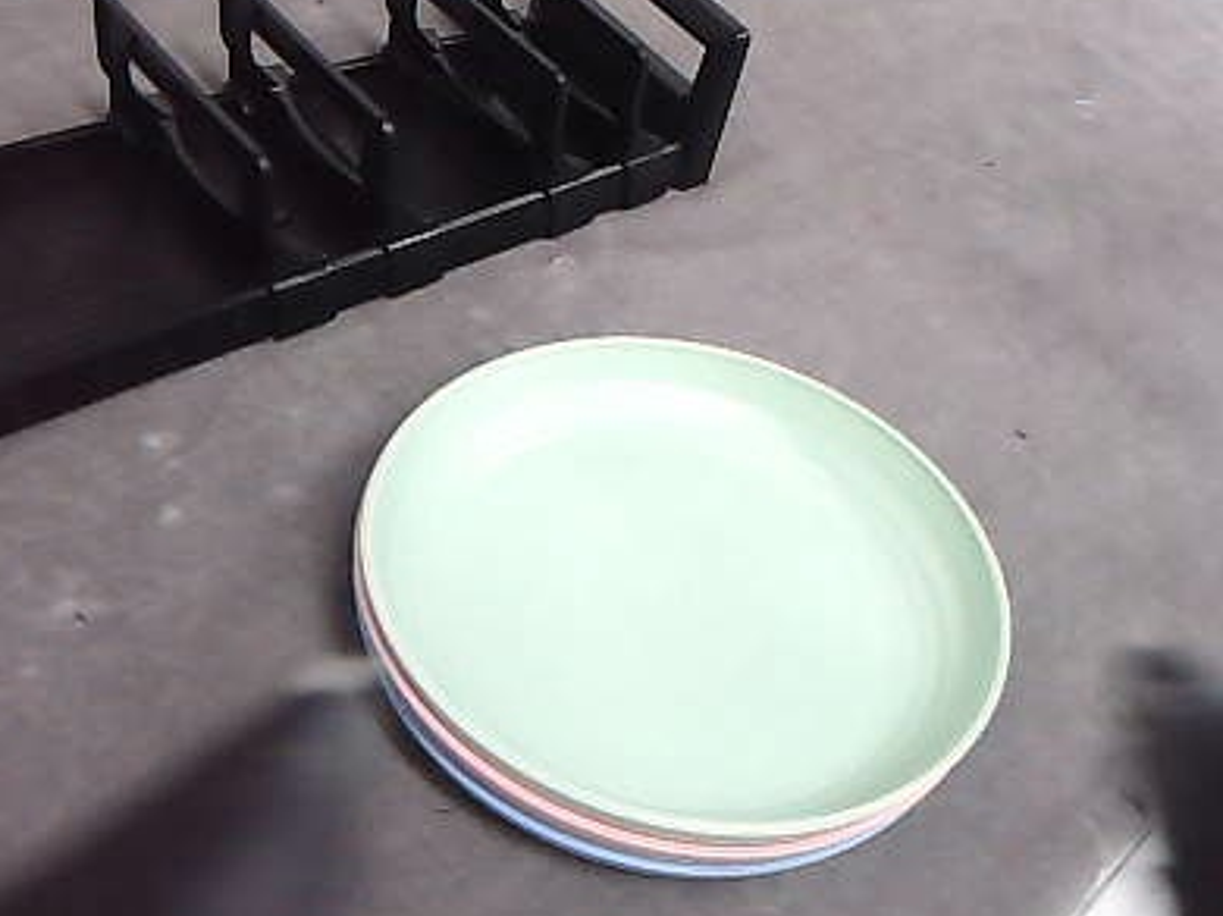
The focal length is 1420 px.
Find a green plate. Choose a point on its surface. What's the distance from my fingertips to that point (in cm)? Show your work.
Where the fingertips would meet: at (760, 698), depth ≈ 12.3 cm
Green plate: at (685, 588), depth ≈ 47.2 cm
Ahead = object depth - fingertip depth = 47.2 - 12.3 = 34.9 cm
Right of the fingertips ≈ -2.2 cm
Down from the fingertips ≈ 4.7 cm
Total distance = sqrt(ahead^2 + right^2 + down^2) = sqrt(34.9^2 + (-2.2)^2 + 4.7^2) = 35.3 cm
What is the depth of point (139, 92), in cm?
53.2
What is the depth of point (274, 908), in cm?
37.3
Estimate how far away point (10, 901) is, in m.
0.087
